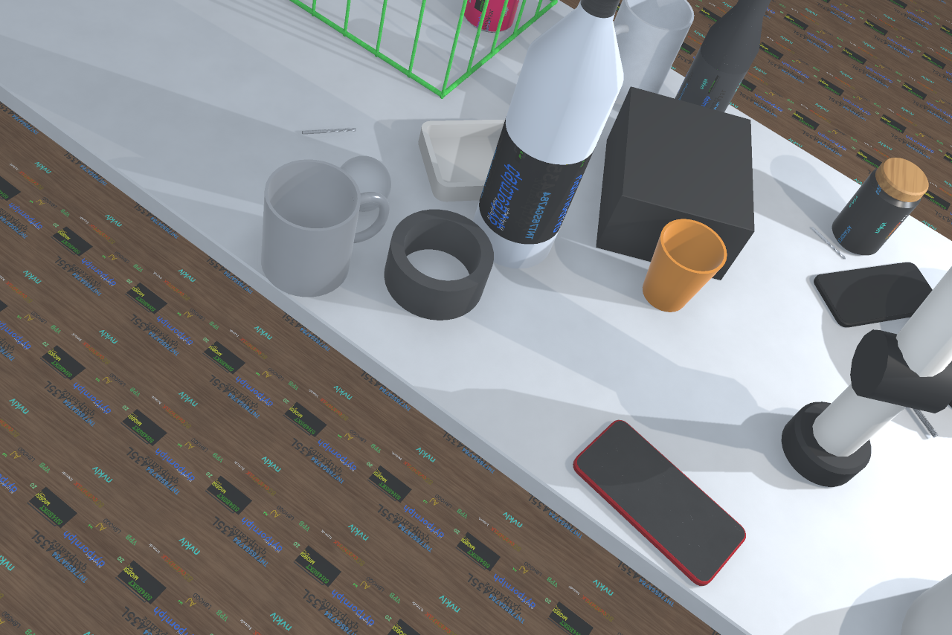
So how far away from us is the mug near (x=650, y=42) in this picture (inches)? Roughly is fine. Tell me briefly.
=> Estimated at 44 inches.
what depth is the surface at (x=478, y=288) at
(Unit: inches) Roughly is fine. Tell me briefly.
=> The camera is 36 inches from the surface at (x=478, y=288).
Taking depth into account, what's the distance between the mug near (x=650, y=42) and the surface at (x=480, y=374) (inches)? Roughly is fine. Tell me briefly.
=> Roughly 19 inches.
